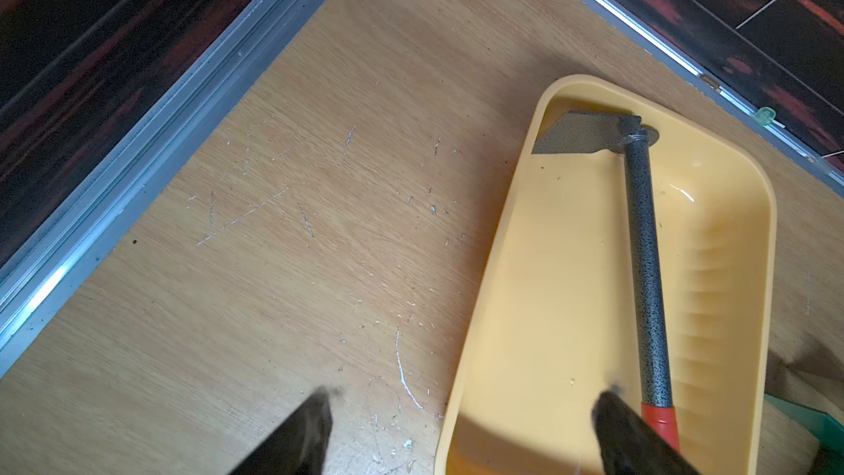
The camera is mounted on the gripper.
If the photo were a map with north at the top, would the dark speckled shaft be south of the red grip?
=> No.
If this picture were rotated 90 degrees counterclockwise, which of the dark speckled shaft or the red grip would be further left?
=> The dark speckled shaft.
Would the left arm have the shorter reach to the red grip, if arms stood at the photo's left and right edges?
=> No.
